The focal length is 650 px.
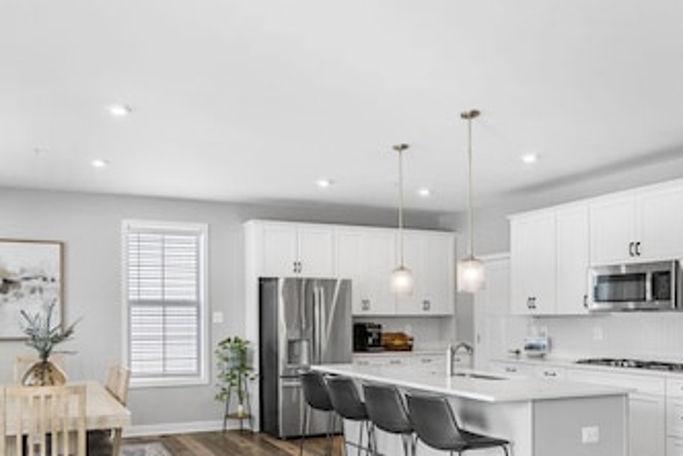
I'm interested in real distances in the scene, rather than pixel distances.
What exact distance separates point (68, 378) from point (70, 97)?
346 cm

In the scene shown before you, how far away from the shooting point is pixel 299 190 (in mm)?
6612

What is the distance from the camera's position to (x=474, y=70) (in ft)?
11.9

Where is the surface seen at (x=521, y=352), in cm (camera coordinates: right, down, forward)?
(177, 127, 662)

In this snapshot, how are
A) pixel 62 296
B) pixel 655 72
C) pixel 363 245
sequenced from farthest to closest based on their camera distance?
pixel 363 245
pixel 62 296
pixel 655 72

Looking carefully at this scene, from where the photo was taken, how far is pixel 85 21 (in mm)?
2842

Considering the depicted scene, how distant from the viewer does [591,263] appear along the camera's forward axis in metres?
5.98

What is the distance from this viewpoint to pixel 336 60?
3434mm

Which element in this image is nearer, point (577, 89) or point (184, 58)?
point (184, 58)

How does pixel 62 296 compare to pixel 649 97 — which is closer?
pixel 649 97

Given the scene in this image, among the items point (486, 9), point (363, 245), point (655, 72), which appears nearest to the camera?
point (486, 9)

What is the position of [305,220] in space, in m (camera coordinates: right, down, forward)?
(-0.45, -0.07, 7.62)

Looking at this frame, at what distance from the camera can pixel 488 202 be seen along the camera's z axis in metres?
7.63

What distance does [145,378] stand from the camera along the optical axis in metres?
6.48

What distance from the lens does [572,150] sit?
5366 mm

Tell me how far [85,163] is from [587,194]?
470cm

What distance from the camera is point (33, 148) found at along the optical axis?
478 cm

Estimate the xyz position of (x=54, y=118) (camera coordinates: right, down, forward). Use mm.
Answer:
(-1869, -712, 4097)

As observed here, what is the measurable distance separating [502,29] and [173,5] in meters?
1.48

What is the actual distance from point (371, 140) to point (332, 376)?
1.78 meters

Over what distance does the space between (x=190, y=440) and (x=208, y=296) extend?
156 cm

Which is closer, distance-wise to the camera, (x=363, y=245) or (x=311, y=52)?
(x=311, y=52)

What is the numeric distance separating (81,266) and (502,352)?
4.58 meters
